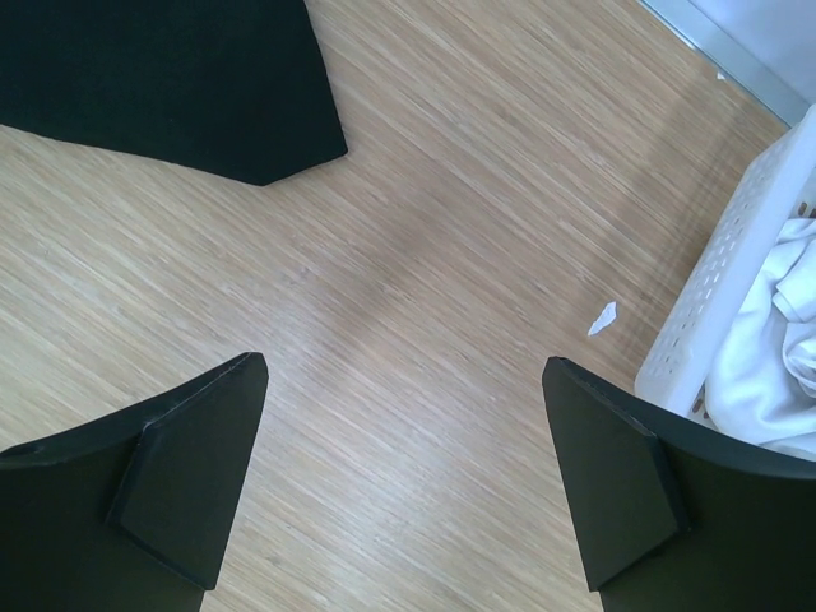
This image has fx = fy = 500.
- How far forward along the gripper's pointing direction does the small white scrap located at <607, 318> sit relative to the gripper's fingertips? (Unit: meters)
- Around 0.134 meters
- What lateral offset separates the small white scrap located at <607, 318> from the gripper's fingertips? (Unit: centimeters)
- 14.0 centimeters right
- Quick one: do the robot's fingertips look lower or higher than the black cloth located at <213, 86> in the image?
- Lower
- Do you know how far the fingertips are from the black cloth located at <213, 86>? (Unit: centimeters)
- Around 25.5 centimeters
